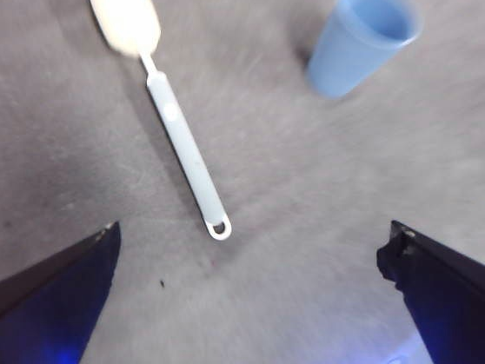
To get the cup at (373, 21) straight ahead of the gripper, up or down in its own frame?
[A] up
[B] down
A
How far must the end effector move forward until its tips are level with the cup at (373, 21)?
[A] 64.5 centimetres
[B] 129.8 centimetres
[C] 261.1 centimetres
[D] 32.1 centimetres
D
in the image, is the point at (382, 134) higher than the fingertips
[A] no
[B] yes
B
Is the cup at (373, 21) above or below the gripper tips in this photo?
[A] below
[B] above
B
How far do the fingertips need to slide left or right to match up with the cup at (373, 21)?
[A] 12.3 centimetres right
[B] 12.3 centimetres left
A
